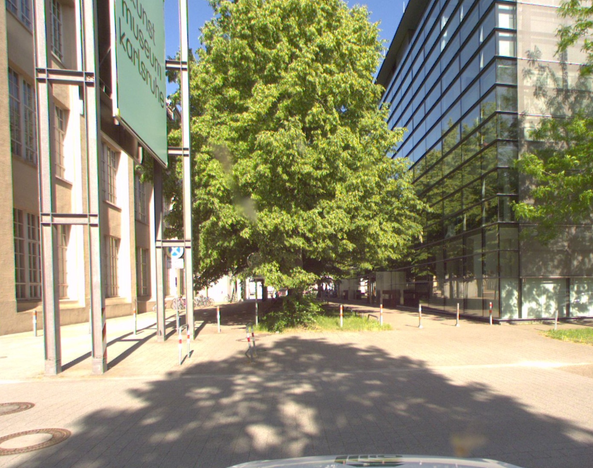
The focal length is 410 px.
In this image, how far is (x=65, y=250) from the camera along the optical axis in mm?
21549

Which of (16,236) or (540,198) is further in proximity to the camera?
(16,236)

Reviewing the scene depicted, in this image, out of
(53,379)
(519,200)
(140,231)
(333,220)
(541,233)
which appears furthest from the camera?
(140,231)

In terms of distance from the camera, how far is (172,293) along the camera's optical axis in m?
40.1

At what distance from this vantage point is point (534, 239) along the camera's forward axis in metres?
13.8

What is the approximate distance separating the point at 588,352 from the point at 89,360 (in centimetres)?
1221

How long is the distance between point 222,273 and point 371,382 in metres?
16.6

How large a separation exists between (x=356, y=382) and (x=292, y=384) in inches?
45.8

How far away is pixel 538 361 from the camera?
341 inches

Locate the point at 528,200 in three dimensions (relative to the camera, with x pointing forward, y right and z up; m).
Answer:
(15.55, 9.25, 1.39)

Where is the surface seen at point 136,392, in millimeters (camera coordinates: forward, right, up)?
(6863, -2504, -2538)

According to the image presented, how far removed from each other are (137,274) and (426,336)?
24647 millimetres

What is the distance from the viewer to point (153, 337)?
14423 mm

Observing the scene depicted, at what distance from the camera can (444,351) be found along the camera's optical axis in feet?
33.5

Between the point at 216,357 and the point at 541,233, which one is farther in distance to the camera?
the point at 541,233

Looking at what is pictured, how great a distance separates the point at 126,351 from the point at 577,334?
43.5 feet

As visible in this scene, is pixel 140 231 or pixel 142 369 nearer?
pixel 142 369

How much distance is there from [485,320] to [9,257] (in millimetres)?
18042

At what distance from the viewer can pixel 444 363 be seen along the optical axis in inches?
347

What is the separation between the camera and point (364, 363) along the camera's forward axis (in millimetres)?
9015

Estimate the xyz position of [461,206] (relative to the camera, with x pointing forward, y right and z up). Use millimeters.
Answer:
(19277, 8010, 1331)

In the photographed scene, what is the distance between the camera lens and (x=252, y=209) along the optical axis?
14.0 m

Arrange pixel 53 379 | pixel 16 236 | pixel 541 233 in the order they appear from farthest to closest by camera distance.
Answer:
pixel 16 236, pixel 541 233, pixel 53 379
